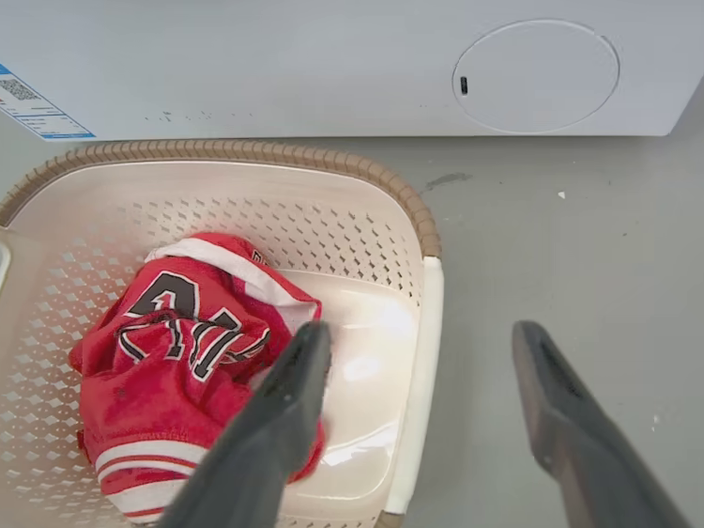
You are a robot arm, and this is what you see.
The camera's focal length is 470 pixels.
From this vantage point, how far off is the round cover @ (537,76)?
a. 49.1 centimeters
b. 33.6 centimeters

b.

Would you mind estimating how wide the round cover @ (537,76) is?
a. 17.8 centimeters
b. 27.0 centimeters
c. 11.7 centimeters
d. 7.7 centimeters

c.

